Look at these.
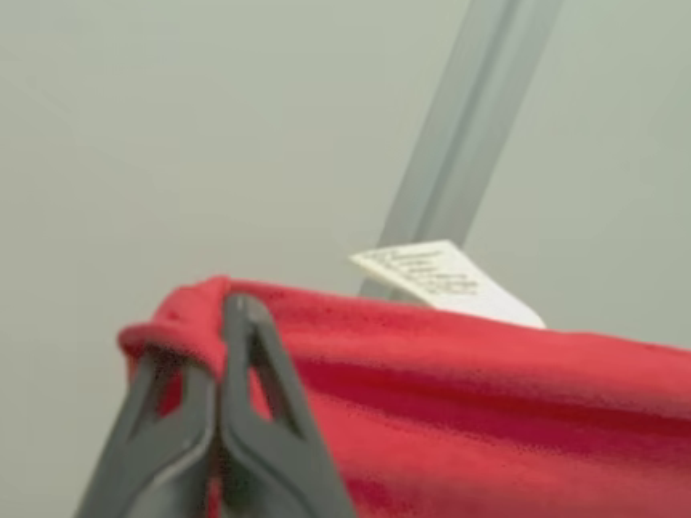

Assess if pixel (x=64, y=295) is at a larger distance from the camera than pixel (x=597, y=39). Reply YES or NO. NO.
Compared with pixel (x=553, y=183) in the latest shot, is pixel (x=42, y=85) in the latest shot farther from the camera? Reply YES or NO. NO.
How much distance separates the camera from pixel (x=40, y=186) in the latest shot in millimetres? 439 mm.
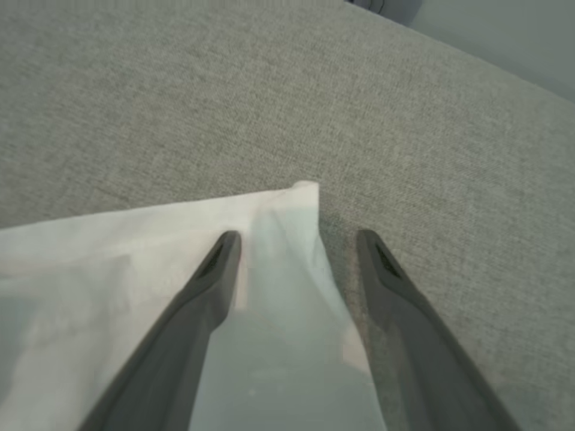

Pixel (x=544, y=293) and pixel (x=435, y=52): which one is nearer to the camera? Pixel (x=544, y=293).
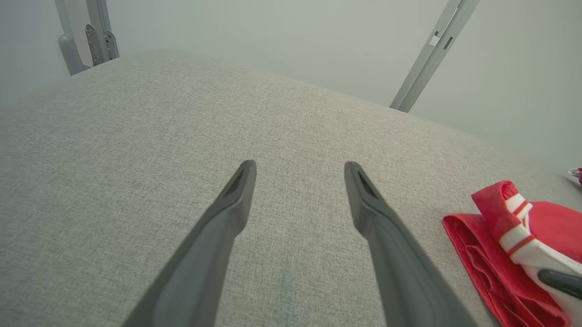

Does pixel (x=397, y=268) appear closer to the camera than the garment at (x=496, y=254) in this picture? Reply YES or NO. YES.
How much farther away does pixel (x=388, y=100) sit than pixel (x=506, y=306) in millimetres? 574 mm.
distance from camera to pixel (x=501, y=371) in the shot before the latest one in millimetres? 109 mm.
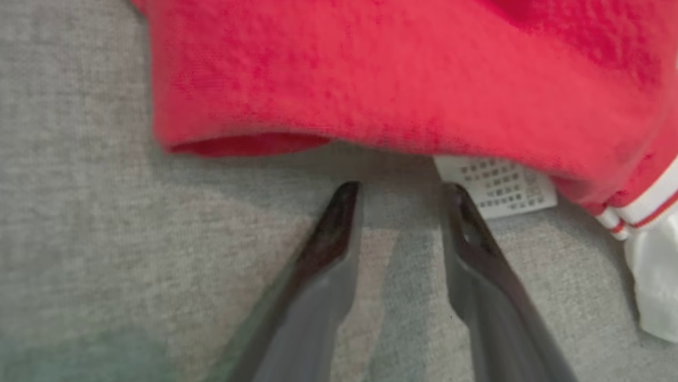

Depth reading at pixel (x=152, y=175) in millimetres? 81 mm.
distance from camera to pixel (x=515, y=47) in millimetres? 85 mm.
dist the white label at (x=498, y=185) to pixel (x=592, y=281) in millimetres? 59 mm.
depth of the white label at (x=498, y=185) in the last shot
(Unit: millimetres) 106 mm.
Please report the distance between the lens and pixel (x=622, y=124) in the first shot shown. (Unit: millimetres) 661 mm.
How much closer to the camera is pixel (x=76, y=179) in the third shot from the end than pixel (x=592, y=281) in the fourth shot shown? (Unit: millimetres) 32 mm.
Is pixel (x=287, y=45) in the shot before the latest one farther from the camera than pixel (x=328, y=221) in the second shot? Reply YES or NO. YES.
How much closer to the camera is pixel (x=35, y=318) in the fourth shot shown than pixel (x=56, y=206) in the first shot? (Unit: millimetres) 378 mm.
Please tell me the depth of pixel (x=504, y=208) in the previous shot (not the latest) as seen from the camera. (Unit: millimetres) 178 mm.
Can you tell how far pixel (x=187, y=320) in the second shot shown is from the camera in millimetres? 69 mm.
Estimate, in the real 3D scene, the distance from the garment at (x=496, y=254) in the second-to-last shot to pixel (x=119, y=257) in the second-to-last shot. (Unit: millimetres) 287 mm.
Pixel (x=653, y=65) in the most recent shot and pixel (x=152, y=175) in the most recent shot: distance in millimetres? 112 mm.
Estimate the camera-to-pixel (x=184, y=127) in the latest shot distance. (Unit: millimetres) 72 mm.
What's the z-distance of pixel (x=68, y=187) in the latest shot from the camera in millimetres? 75 mm.
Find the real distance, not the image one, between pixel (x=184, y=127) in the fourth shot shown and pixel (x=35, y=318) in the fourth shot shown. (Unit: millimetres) 38 mm.
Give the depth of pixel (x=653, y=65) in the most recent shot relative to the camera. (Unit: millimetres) 87 mm.
